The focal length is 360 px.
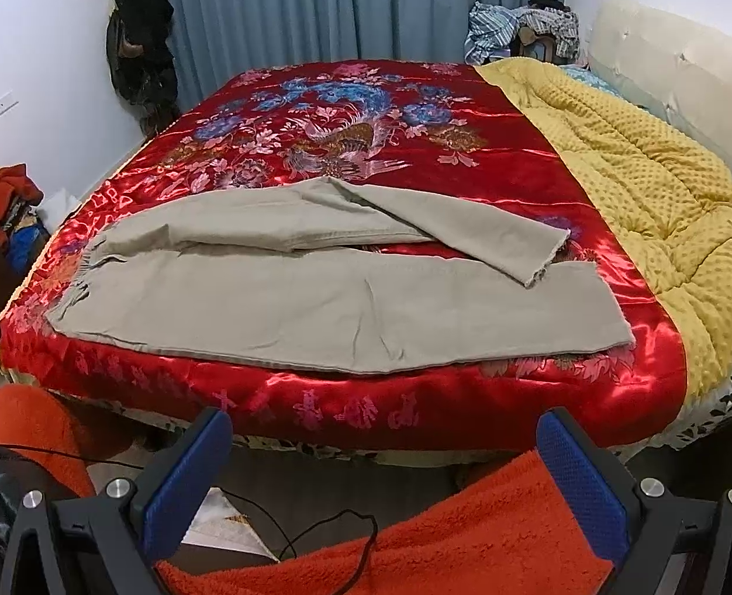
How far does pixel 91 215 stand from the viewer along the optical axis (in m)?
0.71

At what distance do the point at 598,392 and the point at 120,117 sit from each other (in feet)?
10.33

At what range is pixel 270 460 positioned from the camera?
0.76 metres

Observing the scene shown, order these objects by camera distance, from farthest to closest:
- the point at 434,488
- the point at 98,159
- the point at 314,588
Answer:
the point at 98,159, the point at 434,488, the point at 314,588

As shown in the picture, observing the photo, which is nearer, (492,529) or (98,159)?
(492,529)

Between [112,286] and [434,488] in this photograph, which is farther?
[434,488]

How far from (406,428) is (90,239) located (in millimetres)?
704

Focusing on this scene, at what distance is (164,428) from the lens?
0.48 meters

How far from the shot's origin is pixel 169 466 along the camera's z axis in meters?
0.08

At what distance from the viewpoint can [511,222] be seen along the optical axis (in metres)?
0.50

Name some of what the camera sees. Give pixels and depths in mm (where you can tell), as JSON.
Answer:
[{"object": "orange fleece", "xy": [407, 587], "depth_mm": 179}, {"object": "cream headboard", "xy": [728, 97]}, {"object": "yellow quilt", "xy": [645, 196], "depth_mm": 571}]

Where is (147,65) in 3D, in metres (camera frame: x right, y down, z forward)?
(-1.598, -1.678, 1.820)

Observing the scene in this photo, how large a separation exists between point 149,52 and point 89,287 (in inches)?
92.98

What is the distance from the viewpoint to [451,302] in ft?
1.44

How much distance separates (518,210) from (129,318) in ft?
2.14

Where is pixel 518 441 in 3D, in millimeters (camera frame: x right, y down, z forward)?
(179, 171, 373)

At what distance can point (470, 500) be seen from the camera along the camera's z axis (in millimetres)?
235

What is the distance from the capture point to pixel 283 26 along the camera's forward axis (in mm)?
1993
